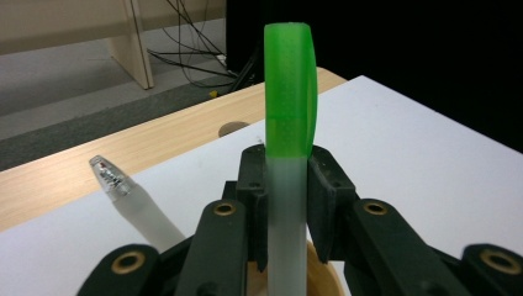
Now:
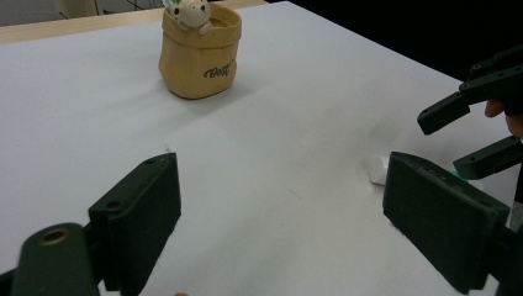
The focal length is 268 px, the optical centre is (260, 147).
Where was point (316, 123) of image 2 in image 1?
out of view
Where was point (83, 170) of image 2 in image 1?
out of view
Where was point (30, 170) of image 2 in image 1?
out of view
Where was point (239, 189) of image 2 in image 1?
out of view
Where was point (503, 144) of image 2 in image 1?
moved
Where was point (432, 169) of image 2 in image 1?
on the gripper
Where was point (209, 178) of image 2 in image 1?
out of view
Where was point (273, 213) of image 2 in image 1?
out of view
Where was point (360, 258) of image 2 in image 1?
out of view
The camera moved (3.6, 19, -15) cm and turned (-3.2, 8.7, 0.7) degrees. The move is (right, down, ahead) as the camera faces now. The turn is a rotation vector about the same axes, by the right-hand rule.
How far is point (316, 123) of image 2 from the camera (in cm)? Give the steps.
Match in image 1: out of view, so can't triangulate
Estimated depth ≈ 30.0 cm
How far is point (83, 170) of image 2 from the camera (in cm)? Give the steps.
Match in image 1: out of view, so can't triangulate
Estimated depth ≈ 20.2 cm
